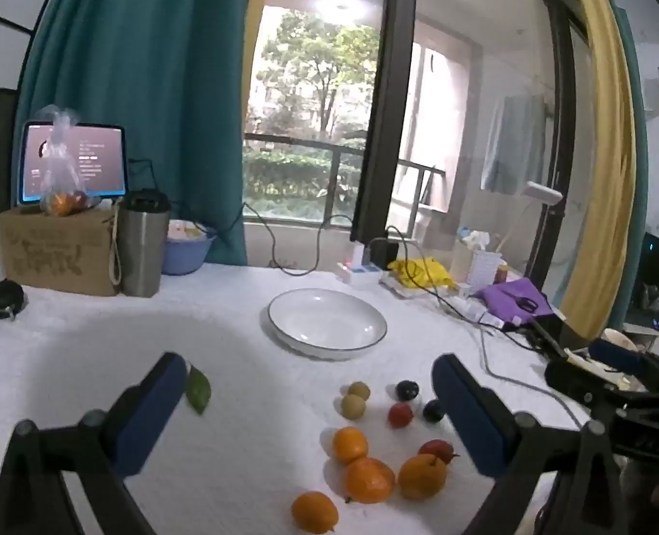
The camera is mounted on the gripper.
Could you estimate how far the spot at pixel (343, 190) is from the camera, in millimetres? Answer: 920 mm
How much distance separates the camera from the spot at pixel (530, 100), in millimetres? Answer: 884 mm
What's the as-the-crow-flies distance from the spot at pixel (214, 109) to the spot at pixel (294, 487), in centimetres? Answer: 62.2 cm
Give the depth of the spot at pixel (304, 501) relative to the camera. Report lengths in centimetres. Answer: 15.2 cm
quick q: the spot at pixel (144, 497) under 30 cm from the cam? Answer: Yes
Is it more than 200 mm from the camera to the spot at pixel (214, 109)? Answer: Yes
